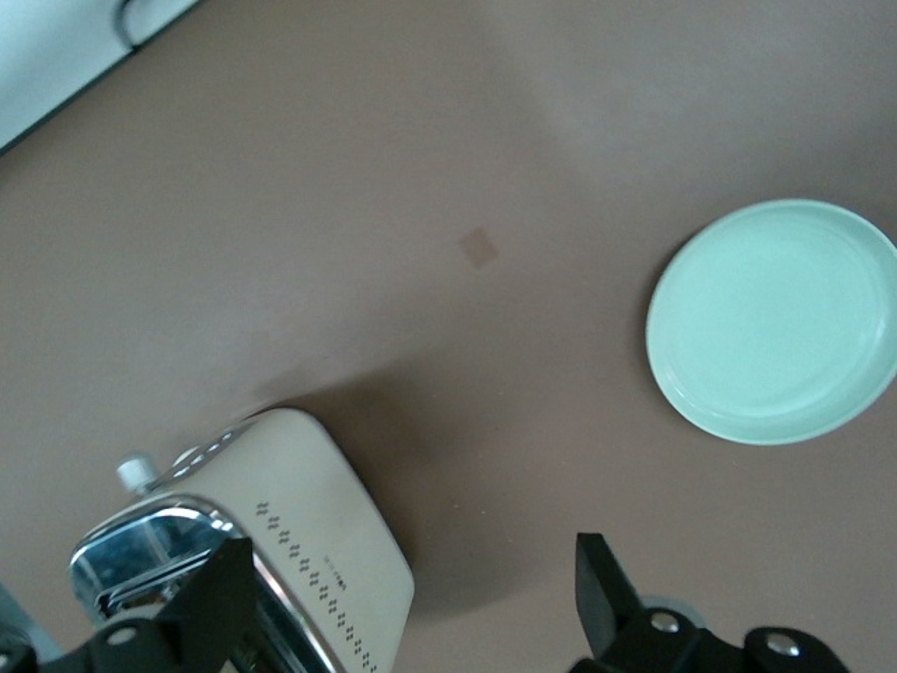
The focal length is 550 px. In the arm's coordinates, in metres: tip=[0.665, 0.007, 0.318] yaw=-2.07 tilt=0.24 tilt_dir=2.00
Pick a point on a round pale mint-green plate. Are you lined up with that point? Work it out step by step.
Round pale mint-green plate: at (772, 320)
Where the gripper would land: (494, 309)
Offset right in the image ≈ 0.231 m
Offset up in the image ≈ -0.006 m
Image right, in the arm's axes = (cos(yaw), sin(yaw)) = (cos(-2.07), sin(-2.07)) = (-0.479, -0.878)
Image up, in the arm's axes = (-sin(yaw), cos(yaw)) = (0.878, -0.479)
Move = offset right · image right + offset up · image up = 0.231 · (-0.479, -0.878) + (-0.006) · (0.878, -0.479) = (-0.116, -0.200) m
New position = tip + move = (0.665, 0.007) + (-0.116, -0.200) = (0.549, -0.193) m
Length of the move = √((-0.116)² + (-0.200)²) = 0.231 m
Lined up (within 0.02 m)? 0.231 ≥ 0.02, so no
